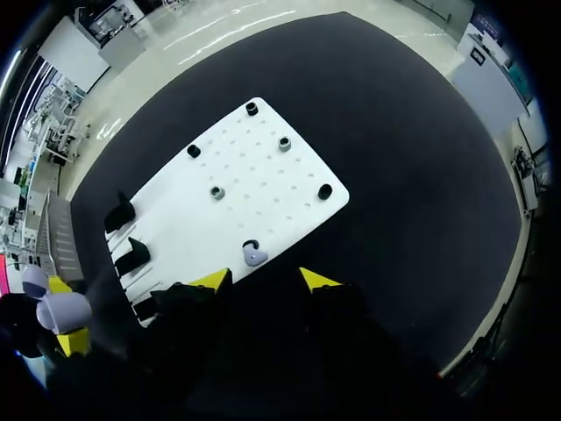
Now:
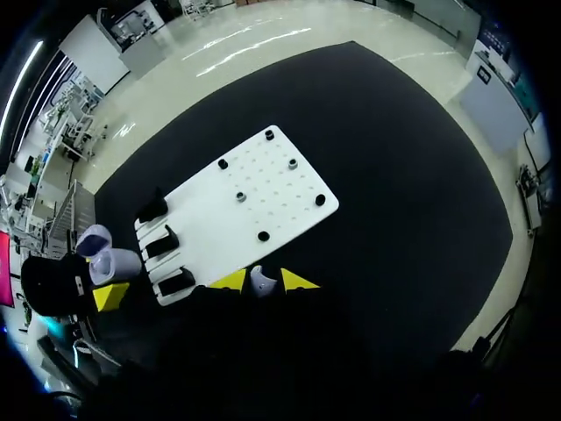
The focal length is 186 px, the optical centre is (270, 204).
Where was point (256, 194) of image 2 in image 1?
[237, 187]
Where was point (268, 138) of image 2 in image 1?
[250, 112]
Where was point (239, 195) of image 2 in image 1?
[215, 190]
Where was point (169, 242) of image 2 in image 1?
[138, 256]
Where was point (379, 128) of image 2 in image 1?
[389, 99]
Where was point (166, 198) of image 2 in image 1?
[132, 201]
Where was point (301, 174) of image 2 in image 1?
[297, 158]
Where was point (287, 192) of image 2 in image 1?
[279, 182]
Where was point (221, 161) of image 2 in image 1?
[191, 148]
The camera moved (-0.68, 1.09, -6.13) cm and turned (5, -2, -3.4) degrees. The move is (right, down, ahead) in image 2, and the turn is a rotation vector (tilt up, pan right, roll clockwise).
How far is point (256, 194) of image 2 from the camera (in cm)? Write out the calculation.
In image 1: (237, 187)
Lens distortion: small
With the camera's turn undone = (237, 187) rotated by (-5, 2, 3.4) degrees = (244, 202)
Shift in x = 244 - 256 = -12 px
Pixels from centre = 244 - 270 = -26 px
Depth = (focal length * move right - pixels from centre * move ahead) / shift = (186 * (-0.68) - (-26) * (-6.13)) / (-12) = (-126.48 - 159.38) / (-12) = -285.86 / (-12) = 23.8 cm
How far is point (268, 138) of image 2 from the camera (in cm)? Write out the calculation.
In image 1: (250, 112)
Lens distortion: too large to triangulate
Depth by eye ≈ 25.6 cm
